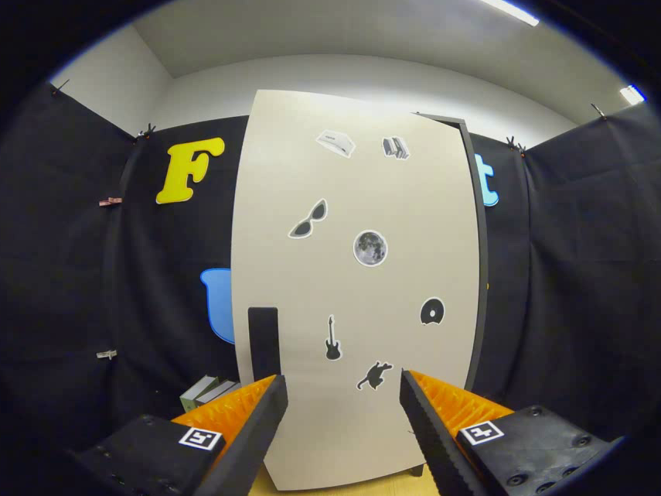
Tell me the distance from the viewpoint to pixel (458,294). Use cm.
34.4 cm.
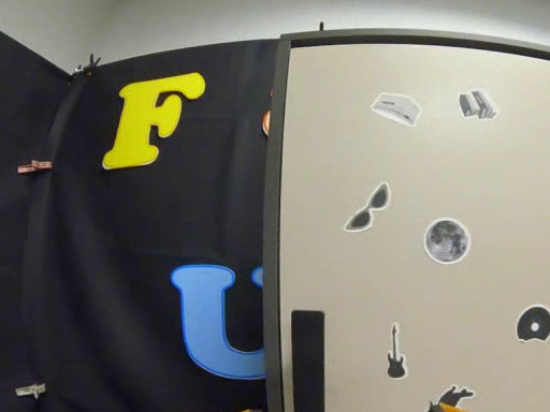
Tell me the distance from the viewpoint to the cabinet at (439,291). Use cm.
28.7 cm.
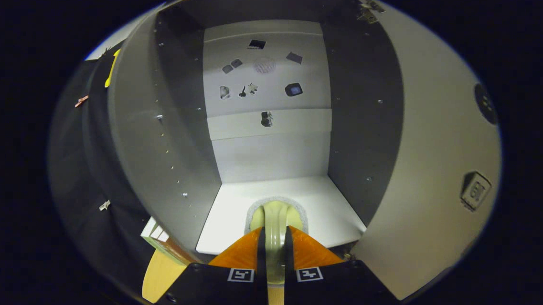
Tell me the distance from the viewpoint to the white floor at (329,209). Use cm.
32.5 cm.
